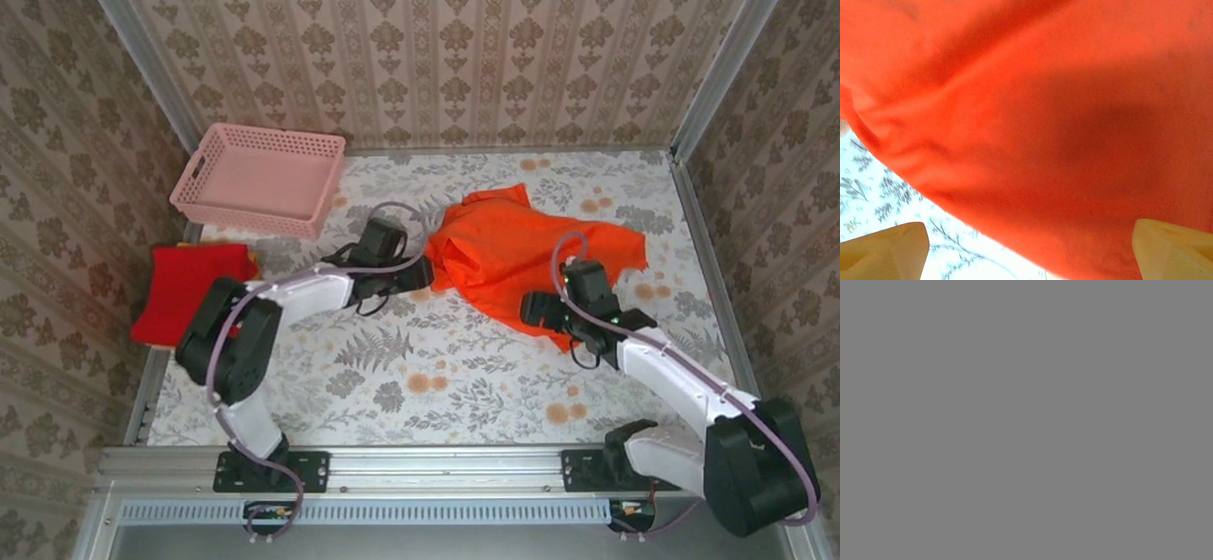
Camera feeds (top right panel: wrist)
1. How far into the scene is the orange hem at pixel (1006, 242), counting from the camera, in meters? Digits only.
0.163
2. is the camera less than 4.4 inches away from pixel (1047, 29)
Nope.
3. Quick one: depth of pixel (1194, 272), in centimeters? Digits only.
6.2
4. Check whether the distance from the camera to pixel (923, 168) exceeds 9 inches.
Nope.
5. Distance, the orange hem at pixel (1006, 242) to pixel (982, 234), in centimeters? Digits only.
1.9
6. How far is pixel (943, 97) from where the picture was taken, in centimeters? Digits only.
18.8
